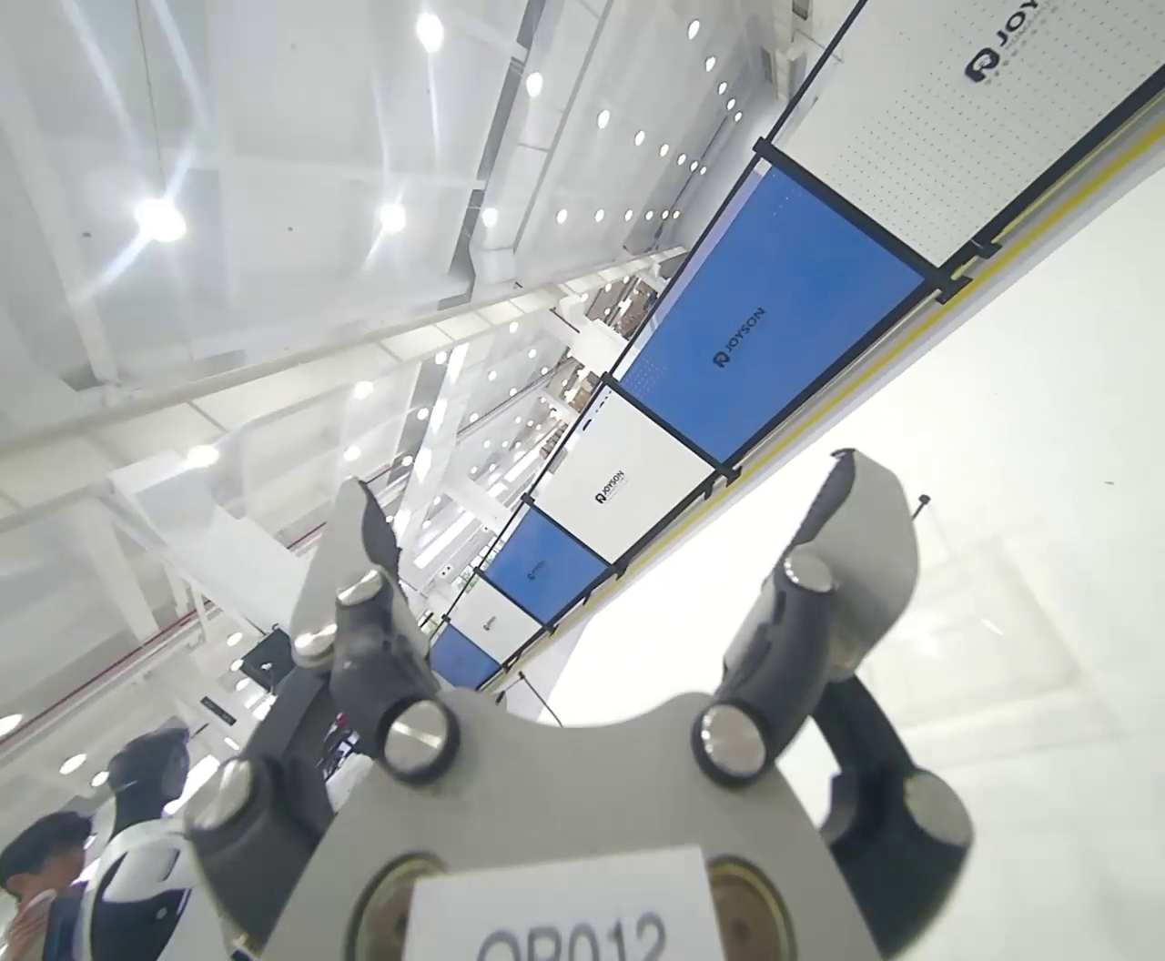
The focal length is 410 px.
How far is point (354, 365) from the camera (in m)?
4.847
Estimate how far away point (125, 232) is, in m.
2.992
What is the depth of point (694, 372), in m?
2.500
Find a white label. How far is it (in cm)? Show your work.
Pixel: (565, 910)
Endpoints: (410, 903), (712, 903)
Apparent size = 712 - 410 = 302 px
Actual size ≈ 3.3 cm
Distance = focal length · actual size / apparent size = 410 · 3.3 / 302 = 4.5 cm
